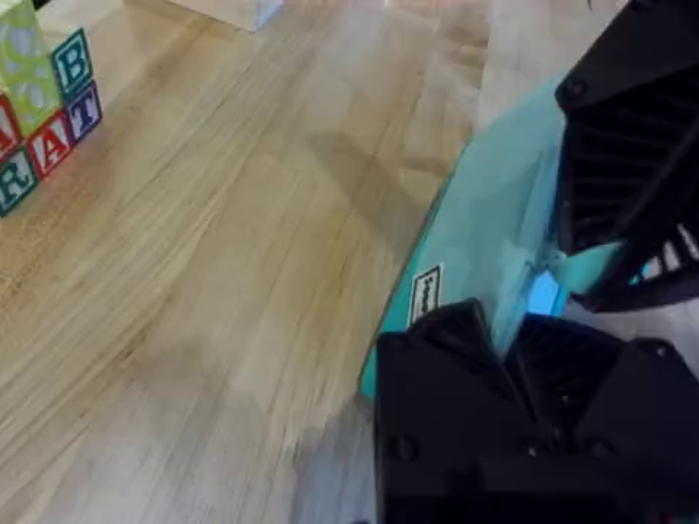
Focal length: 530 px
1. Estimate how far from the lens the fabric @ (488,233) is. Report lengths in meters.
About 0.199 meters
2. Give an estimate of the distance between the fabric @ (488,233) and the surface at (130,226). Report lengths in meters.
About 0.187 meters
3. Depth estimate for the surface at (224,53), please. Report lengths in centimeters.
About 38.6 centimeters
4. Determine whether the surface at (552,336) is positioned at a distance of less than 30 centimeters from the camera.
Yes
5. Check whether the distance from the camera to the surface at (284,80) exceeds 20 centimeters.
Yes
